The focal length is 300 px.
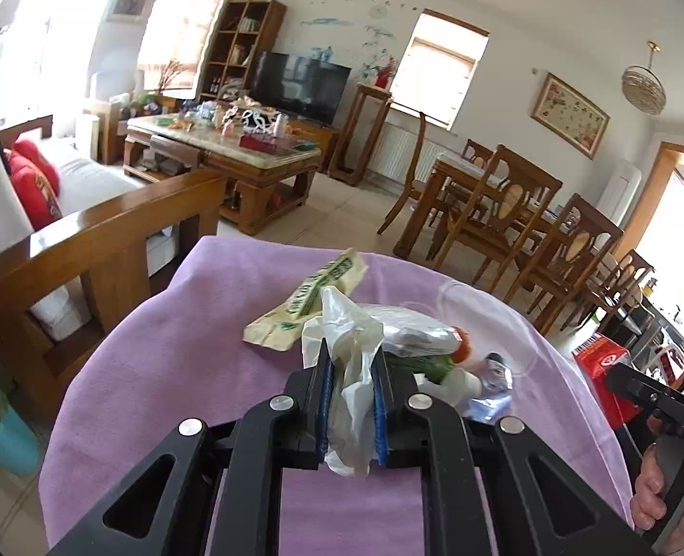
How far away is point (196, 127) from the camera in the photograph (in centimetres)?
176.0

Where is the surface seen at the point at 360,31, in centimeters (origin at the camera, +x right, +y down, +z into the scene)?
(20.2, -302.3, 271.2)

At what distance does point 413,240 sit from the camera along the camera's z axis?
2054 millimetres

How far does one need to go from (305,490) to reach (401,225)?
2.569 meters

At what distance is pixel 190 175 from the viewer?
82.4cm

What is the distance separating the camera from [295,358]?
9.04 inches

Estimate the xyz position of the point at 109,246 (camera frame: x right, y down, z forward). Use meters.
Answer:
(-0.567, -0.073, 0.557)

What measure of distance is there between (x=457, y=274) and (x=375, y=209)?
40.00 inches

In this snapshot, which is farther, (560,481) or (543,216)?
(543,216)

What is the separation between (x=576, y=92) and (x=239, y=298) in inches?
161.95

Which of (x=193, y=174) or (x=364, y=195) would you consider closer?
(x=193, y=174)

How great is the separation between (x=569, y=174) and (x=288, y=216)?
331.9 centimetres

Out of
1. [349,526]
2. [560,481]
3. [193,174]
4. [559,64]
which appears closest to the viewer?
[560,481]

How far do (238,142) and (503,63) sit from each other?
309.6 cm

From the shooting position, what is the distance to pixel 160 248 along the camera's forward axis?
84.3 centimetres

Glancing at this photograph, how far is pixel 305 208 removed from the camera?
7.492 feet

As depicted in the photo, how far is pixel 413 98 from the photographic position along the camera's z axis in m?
3.011

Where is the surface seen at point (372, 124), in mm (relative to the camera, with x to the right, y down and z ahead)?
(329, -1715, 3003)

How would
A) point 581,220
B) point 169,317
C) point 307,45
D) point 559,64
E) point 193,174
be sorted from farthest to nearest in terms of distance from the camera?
point 307,45, point 559,64, point 581,220, point 193,174, point 169,317

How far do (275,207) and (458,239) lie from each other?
118.9 cm

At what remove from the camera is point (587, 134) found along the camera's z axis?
2356 millimetres

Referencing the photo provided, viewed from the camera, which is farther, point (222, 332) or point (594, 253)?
point (594, 253)

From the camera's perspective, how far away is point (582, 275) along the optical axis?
4.771ft
